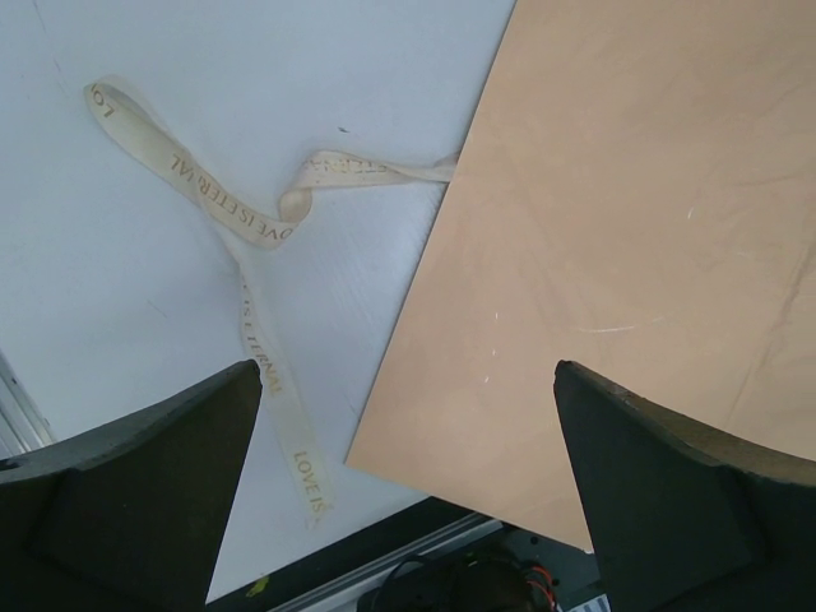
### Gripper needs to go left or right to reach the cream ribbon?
left

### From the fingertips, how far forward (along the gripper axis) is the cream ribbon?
0.223 meters

